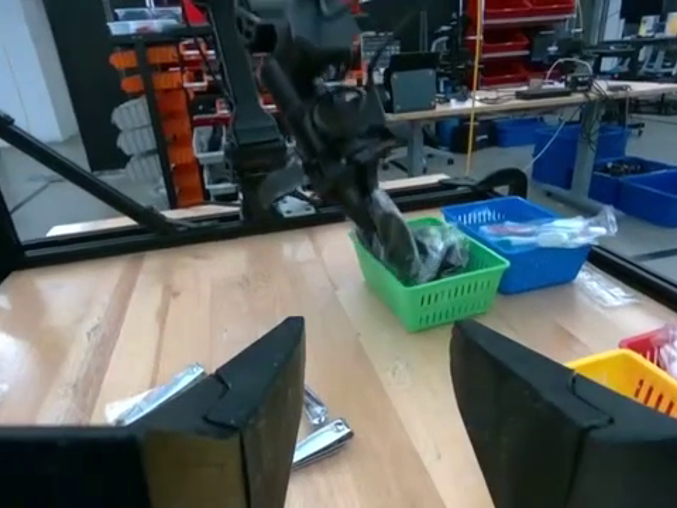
1. Is pixel (x=169, y=153) set back farther from the camera than pixel (x=446, y=336)?
A. Yes B. No
A.
2. Compare the depth of pixel (x=0, y=67) and pixel (x=566, y=316). Which is farther?
A. pixel (x=0, y=67) B. pixel (x=566, y=316)
A.
3. please estimate depth for pixel (x=574, y=350)
A. 724 mm B. 403 mm C. 2343 mm D. 1303 mm
B.
4. distance from camera to pixel (x=61, y=203)?
A. 1189 mm B. 1962 mm C. 720 mm D. 3239 mm
D.
5. How far off is pixel (x=299, y=220) from whoever took this picture?
A. 114 mm B. 384 mm C. 209 mm D. 704 mm
D.
